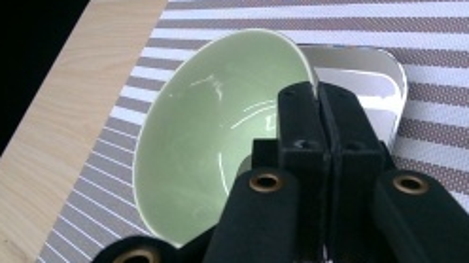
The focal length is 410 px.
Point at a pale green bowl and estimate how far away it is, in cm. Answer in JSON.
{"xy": [212, 112], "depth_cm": 27.2}
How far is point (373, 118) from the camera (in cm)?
24.2
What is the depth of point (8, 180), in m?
0.47
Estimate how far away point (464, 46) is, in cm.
23.4
